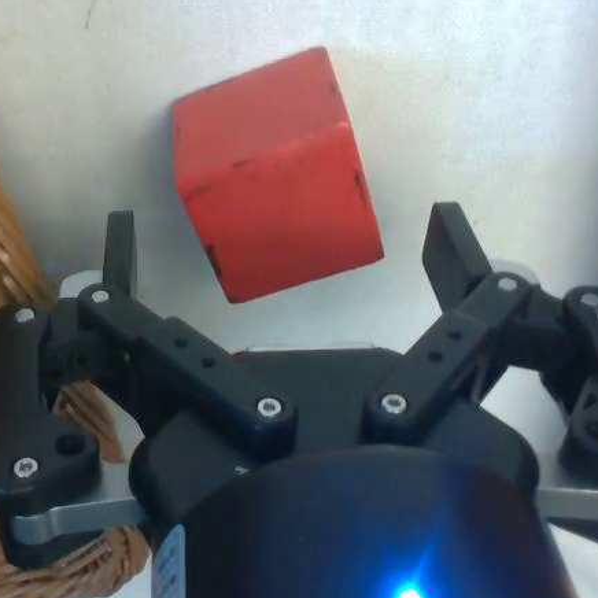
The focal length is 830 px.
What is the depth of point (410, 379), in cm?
14.0
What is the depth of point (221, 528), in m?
0.116
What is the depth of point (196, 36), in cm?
24.3
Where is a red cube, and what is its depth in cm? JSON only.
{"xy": [276, 170], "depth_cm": 21.9}
